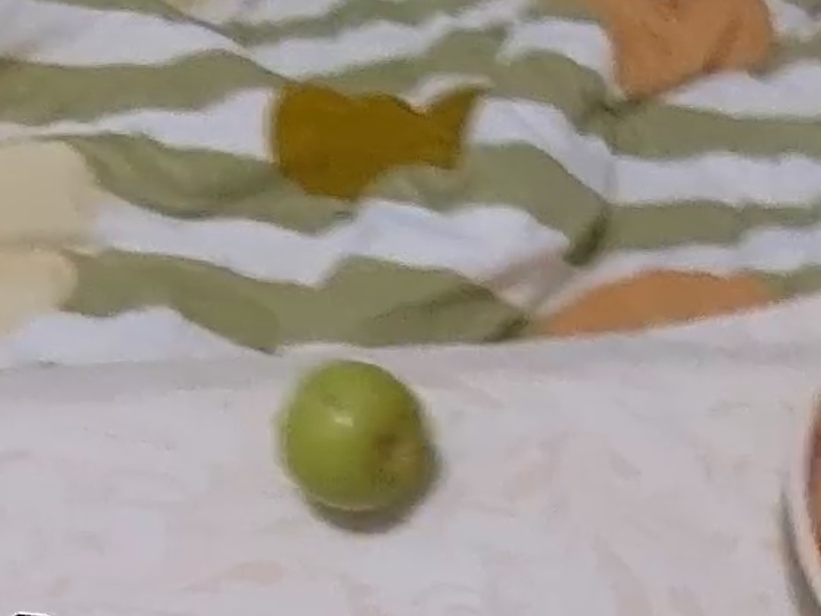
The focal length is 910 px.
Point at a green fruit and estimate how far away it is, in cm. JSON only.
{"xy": [358, 448], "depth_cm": 30.2}
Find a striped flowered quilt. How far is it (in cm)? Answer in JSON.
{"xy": [267, 109], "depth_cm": 71.9}
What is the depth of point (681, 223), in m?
0.70
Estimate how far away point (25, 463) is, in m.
0.34
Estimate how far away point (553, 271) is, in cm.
63.1
